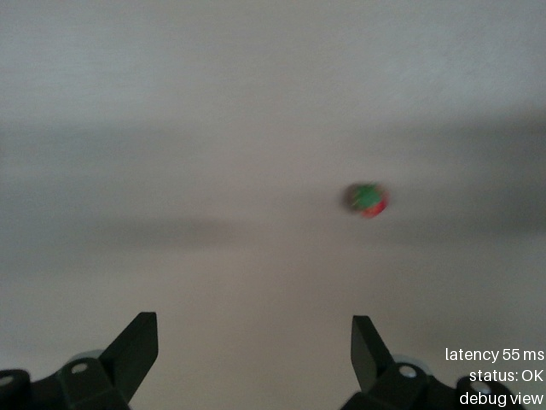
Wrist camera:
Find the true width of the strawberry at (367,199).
0.045 metres
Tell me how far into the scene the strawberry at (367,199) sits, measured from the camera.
0.317 metres
